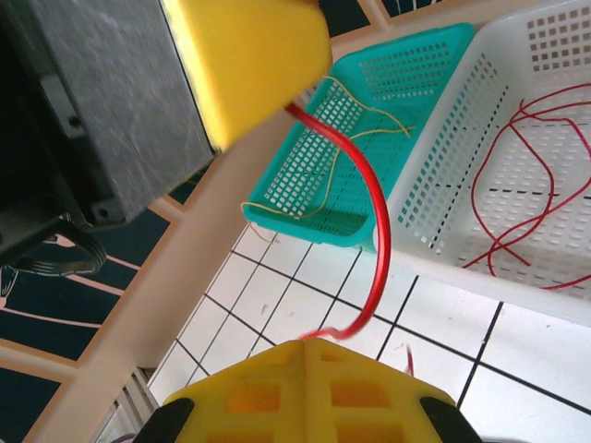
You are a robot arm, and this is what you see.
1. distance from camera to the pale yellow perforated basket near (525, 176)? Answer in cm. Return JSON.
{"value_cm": null}
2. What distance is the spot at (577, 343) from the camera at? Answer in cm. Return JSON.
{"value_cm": 31.5}
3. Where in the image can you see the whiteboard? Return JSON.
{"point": null}
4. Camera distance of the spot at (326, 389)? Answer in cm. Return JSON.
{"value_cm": 6.7}
